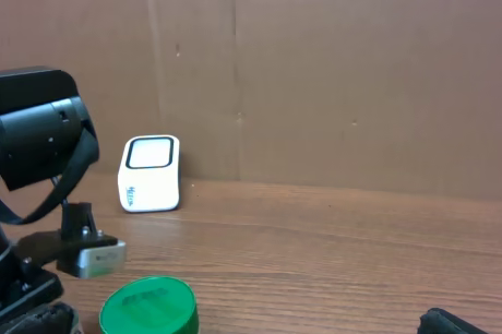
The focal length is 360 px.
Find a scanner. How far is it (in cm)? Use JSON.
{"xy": [152, 173], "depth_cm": 53.6}
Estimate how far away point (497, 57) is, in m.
0.490
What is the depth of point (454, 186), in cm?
57.5
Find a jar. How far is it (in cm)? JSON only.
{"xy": [150, 332], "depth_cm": 22.6}
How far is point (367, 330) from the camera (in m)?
0.330
